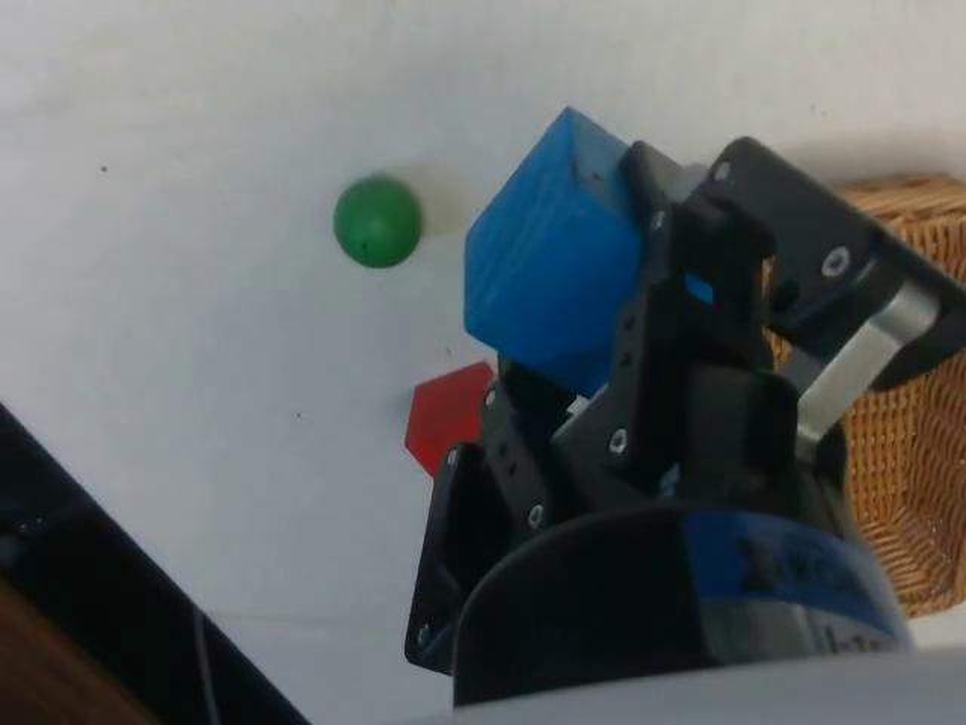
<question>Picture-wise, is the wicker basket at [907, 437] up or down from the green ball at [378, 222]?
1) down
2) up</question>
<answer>1) down</answer>
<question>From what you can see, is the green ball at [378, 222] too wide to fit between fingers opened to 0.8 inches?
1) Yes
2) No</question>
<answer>1) Yes</answer>
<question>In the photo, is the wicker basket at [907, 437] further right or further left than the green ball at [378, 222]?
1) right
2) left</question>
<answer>1) right</answer>
